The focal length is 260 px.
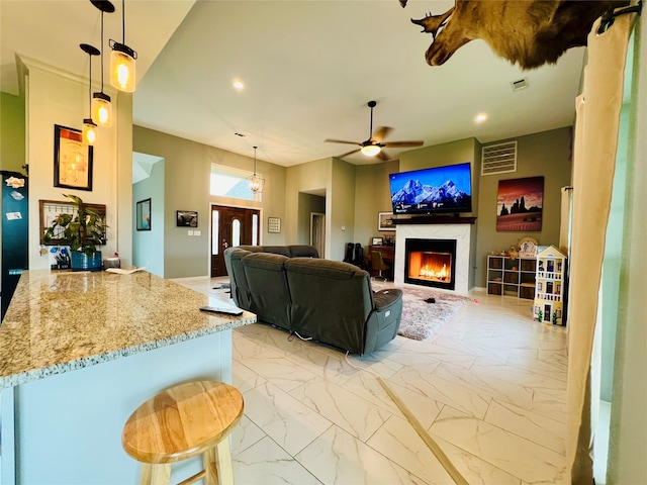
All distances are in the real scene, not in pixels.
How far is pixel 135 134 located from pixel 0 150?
101 inches

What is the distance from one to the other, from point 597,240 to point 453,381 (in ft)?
5.45

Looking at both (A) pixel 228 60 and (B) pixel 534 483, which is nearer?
(B) pixel 534 483

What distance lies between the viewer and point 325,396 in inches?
74.4

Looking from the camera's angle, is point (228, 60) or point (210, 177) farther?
point (210, 177)

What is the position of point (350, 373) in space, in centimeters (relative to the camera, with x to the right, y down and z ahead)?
(23, 111, 221)

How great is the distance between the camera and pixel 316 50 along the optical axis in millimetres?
2938

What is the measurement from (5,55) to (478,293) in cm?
746

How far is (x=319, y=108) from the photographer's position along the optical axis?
4.33 metres

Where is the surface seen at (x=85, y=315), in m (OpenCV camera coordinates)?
(-0.96, 0.29, 1.05)

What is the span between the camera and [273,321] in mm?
3117

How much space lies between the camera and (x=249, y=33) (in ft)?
8.97

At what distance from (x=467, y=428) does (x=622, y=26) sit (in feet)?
6.53

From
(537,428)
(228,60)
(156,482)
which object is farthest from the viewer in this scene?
(228,60)

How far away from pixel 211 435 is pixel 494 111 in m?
5.39

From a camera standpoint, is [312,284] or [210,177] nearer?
[312,284]

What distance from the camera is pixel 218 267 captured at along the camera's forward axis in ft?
22.5

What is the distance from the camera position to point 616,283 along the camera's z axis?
1.16 meters

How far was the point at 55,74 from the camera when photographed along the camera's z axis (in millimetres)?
2529

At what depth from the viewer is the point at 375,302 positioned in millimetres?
2404

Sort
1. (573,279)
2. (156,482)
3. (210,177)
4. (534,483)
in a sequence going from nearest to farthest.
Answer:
1. (156,482)
2. (573,279)
3. (534,483)
4. (210,177)

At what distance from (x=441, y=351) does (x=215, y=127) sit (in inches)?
214

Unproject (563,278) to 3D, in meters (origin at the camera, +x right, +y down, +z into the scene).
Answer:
(3.06, 0.46, 3.33)
